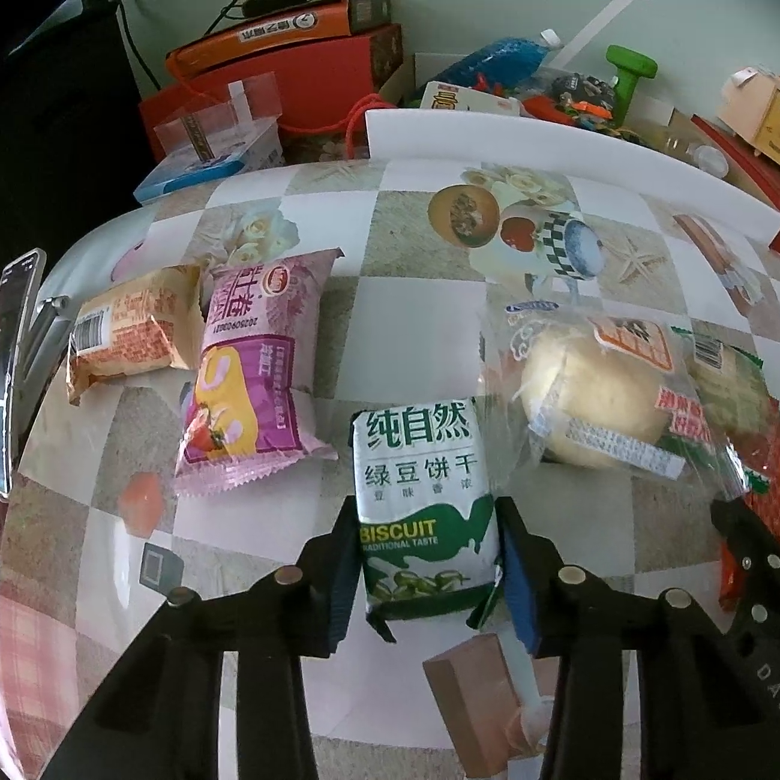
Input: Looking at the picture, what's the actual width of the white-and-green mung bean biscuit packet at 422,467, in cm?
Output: I'd say 3.9 centimeters.
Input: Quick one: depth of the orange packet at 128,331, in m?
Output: The depth is 0.119 meters.
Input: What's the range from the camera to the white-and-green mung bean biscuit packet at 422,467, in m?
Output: Its depth is about 0.108 meters.
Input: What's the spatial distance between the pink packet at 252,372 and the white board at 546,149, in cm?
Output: My estimate is 25.7 centimeters.
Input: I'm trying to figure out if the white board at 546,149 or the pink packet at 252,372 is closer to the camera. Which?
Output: The pink packet is closer.
